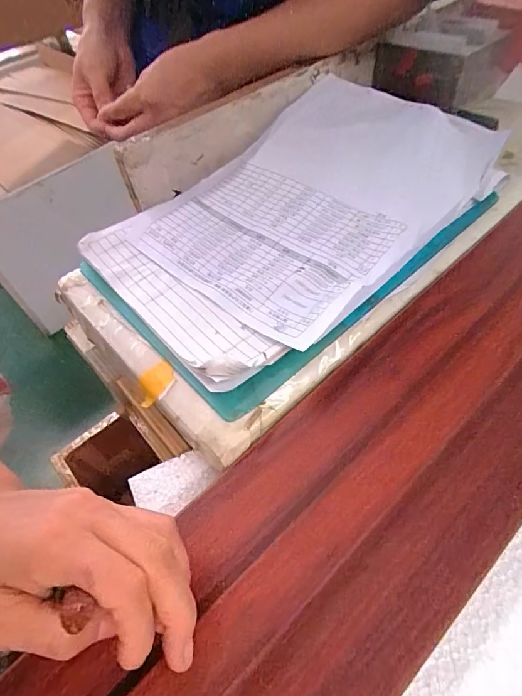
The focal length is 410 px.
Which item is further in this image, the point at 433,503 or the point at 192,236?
the point at 192,236

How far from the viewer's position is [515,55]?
492 millimetres

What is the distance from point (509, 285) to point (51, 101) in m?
1.848

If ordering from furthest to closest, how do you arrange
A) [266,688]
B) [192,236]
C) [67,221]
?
[67,221]
[192,236]
[266,688]

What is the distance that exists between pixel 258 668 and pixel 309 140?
1.322 feet

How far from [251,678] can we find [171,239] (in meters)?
0.299

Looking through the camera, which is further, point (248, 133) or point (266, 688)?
point (248, 133)

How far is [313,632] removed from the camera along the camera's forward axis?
19.0 cm

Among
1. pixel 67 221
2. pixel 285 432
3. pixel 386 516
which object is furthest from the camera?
pixel 67 221

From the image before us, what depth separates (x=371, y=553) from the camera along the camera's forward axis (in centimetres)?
20.6

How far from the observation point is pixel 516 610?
0.207 metres

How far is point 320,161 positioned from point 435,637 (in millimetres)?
357

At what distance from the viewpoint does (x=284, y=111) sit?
41.7 centimetres

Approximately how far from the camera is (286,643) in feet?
0.614

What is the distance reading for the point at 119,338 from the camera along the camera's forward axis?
30.9 cm

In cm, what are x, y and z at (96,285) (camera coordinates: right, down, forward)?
(-13.6, -5.2, 33.4)

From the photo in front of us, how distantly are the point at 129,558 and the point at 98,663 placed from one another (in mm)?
71

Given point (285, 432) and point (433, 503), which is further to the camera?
point (285, 432)

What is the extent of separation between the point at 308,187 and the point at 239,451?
0.236 m

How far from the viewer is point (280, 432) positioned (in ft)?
0.851

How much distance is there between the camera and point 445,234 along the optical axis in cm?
33.2

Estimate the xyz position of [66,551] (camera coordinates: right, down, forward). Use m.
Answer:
(-0.079, 0.083, 0.166)

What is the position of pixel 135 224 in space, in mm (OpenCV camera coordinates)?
(-112, -111, 363)
